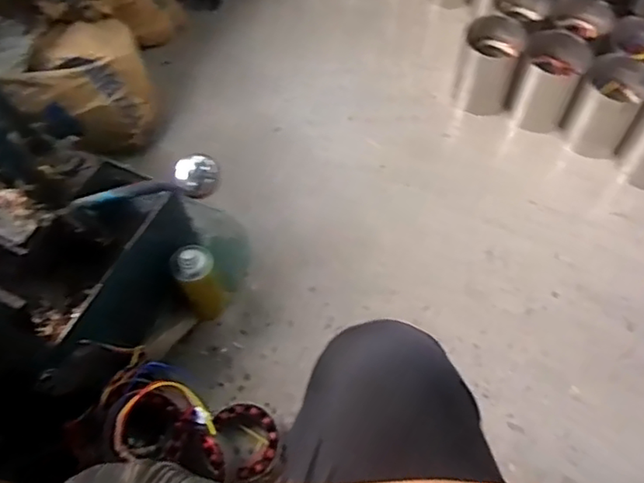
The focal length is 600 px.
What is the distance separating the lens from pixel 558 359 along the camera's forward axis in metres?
1.019

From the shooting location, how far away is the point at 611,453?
36.95 inches

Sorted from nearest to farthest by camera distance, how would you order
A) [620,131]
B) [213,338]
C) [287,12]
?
[213,338], [620,131], [287,12]

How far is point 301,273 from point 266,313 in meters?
0.102

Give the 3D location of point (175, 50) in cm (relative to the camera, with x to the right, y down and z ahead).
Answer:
(-32.3, -42.3, 133.4)

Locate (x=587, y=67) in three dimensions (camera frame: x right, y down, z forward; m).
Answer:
(0.497, -0.326, 1.128)

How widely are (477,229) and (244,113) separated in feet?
1.671

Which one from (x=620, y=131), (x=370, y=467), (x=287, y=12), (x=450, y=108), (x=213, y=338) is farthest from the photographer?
(x=287, y=12)

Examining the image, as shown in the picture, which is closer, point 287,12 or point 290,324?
point 290,324

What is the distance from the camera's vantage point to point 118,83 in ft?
3.693

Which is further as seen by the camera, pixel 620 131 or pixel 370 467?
pixel 620 131

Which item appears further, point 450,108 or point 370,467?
point 450,108

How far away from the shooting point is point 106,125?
113.0 centimetres

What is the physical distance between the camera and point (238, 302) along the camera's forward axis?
40.57 inches

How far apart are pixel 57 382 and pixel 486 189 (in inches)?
32.20

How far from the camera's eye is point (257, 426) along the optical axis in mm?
940

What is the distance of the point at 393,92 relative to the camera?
1.288m

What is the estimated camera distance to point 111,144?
1.149m

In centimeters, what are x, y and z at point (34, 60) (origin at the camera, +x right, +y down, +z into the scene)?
(-52.2, -33.0, 109.7)

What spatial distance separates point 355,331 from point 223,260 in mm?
606

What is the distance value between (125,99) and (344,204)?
0.460 m

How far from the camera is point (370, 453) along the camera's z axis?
509mm

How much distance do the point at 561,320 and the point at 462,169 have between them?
13.53 inches
